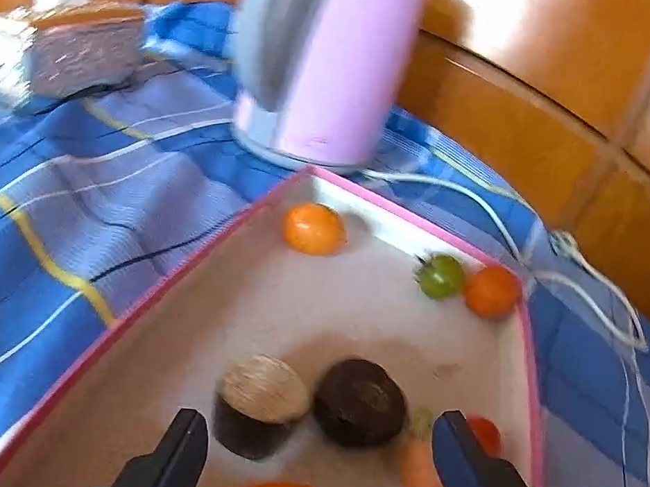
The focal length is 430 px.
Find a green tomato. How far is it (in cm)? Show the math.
Location: (439, 275)
Edges: (432, 255), (449, 297)
Span in the image = sqrt((449 - 432)^2 + (297 - 255)^2) = 45 px
Actual span ≈ 3.0 cm
Distance = focal length * actual span / span in the image = 430 * 3.0 / 45 = 28.7 cm
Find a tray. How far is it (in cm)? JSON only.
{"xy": [246, 297], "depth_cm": 22.6}
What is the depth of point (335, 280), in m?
0.26
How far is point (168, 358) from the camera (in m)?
0.18
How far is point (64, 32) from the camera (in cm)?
29.0
